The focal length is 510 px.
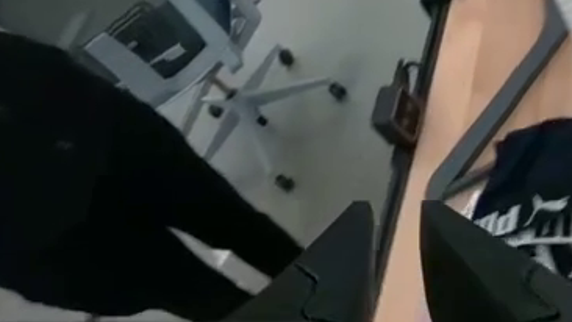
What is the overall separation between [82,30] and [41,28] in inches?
4.11

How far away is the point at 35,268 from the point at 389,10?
1.644m

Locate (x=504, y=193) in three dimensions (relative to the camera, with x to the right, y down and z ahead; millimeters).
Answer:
(163, 24, 363)

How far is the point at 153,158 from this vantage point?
84.6cm

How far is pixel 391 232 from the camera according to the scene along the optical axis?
46.2cm

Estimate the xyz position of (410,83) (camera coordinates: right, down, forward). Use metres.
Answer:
(0.128, -0.079, 0.506)

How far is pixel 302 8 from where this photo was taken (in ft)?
7.835

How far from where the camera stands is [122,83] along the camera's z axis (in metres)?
1.553

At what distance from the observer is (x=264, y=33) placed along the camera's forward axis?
8.088 feet

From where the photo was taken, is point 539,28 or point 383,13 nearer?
point 539,28

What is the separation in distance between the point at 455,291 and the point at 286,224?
5.543 ft

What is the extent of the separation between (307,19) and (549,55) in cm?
196.8

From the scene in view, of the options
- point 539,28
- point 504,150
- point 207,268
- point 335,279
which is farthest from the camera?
point 207,268

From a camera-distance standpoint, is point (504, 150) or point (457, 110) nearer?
point (504, 150)

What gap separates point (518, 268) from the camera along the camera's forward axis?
0.232 feet

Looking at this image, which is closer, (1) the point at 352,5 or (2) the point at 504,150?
(2) the point at 504,150

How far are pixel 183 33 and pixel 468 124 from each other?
118.1 centimetres

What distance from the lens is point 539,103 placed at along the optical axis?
422 mm

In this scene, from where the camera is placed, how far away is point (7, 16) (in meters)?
1.436

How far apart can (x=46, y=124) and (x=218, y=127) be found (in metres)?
1.400

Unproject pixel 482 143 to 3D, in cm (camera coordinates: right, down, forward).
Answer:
(17.4, -1.6, 43.1)

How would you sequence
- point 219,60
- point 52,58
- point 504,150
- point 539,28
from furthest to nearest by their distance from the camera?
1. point 219,60
2. point 52,58
3. point 539,28
4. point 504,150

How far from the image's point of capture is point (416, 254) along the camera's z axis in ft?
1.427
